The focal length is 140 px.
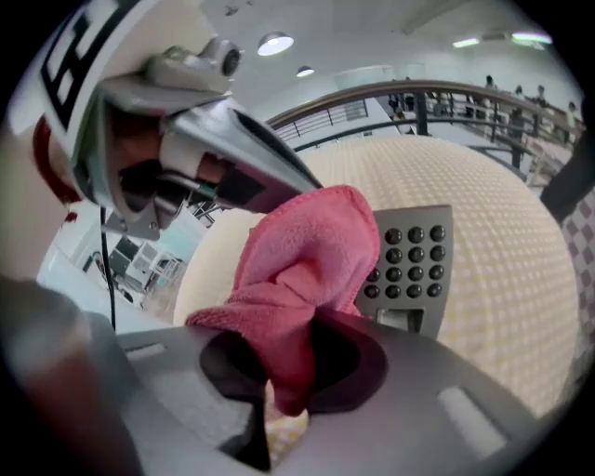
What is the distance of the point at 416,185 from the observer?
21.8 cm

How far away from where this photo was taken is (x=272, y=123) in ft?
2.261

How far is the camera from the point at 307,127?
602.6cm

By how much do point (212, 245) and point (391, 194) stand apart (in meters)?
0.527

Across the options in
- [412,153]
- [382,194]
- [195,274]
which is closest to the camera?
[382,194]

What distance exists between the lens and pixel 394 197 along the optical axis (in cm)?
22.5

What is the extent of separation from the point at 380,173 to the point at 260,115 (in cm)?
798.8

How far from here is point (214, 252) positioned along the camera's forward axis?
15.96 inches

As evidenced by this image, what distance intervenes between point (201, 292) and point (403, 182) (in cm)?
54.3

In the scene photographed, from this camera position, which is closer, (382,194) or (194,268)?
(382,194)

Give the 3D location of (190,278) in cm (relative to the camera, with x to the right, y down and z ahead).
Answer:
(-33.9, 13.6, 36.7)

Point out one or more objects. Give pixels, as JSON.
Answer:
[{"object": "pink cloth", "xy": [307, 260]}]

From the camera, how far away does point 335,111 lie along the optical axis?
5158 mm

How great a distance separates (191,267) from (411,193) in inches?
24.72

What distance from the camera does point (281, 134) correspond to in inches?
254.95

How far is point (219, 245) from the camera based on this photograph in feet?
1.377

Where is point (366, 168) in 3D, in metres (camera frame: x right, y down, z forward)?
(0.183, -0.178, 0.332)

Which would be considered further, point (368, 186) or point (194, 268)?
point (194, 268)
